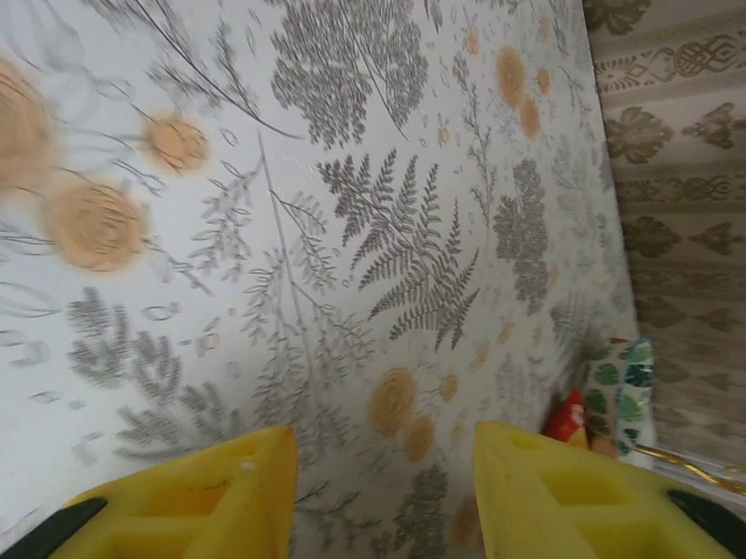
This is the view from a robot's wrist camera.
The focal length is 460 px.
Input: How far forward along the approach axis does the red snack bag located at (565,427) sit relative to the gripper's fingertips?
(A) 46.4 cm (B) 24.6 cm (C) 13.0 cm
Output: B
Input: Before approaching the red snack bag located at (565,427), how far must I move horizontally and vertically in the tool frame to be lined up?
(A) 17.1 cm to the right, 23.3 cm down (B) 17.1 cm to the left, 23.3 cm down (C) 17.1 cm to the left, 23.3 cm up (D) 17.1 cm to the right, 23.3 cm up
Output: A
